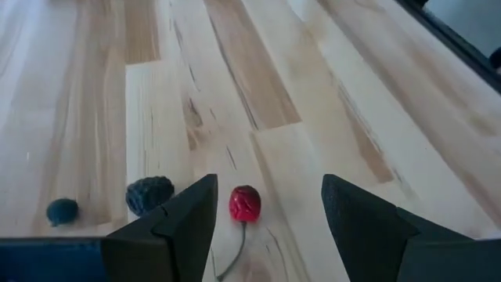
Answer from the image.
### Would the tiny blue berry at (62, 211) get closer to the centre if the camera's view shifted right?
no

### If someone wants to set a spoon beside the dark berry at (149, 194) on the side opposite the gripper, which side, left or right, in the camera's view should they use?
left

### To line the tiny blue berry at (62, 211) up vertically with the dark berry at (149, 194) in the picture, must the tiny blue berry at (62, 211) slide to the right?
yes

